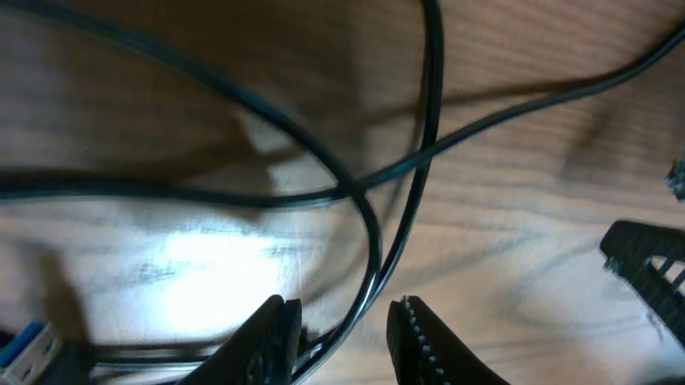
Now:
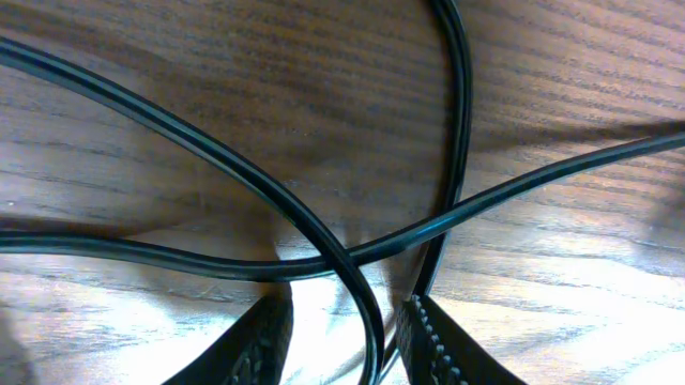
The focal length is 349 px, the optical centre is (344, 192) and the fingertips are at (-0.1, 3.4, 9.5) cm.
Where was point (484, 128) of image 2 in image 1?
[449, 86]
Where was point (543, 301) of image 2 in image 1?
[487, 222]
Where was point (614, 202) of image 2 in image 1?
[538, 142]
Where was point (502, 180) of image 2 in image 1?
[460, 126]
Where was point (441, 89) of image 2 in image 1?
[419, 55]
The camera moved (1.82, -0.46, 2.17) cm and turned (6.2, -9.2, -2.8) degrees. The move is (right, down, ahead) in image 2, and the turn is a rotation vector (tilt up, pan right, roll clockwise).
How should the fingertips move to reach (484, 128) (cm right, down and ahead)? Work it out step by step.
Same point in image 1: (449, 86)
Lens distortion: small
Without the rotation = (449, 86) rotated by (-6.2, 9.2, 2.8) degrees = (514, 127)
Shift in x = 514 - 484 = 30 px
Pixels from centre = 514 - 344 = 170 px
Depth = (focal length × move right - pixels from centre × move ahead) / shift = (349 × 1.82 - 170 × 2.17) / 30 = (635.18 - 368.9) / 30 = 266.28 / 30 = 8.9 cm
Right of the camera = (x - centre x) × depth / focal length = (484 - 344) × 8.9 / 349 = 3.6 cm
Down from the camera = (y - centre y) × depth / focal length = (128 - 192) × 8.9 / 349 = -1.6 cm
From the fingertips = (right, down, depth) - fingertips = (3.6, -1.6, 8.9) - (-0.1, 3.4, 9.5) = (3.7, -5.0, -0.6) cm
Between the fingers? no
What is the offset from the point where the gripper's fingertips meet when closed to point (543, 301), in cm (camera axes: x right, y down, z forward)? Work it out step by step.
Same point in image 1: (487, 222)
Lens distortion: small
Without the rotation = (487, 222) rotated by (-6.2, 9.2, 2.8) degrees = (558, 274)
Shift in y = 274 - 301 = -27 px
Pixels from centre = 274 - 192 = 82 px
Depth = (focal length × move down - pixels from centre × move ahead) / shift = (349 × (-0.46) - 82 × 2.17) / (-27) = (-160.54 - 177.94) / (-27) = -338.48 / (-27) = 12.5 cm
Right of the camera = (x - centre x) × depth / focal length = (543 - 344) × 12.5 / 349 = 7.1 cm
Down from the camera = (y - centre y) × depth / focal length = (301 - 192) × 12.5 / 349 = 3.9 cm
From the fingertips = (right, down, depth) - fingertips = (7.1, 3.9, 12.5) - (-0.1, 3.4, 9.5) = (7.2, 0.5, 3.0) cm
Between the fingers? no
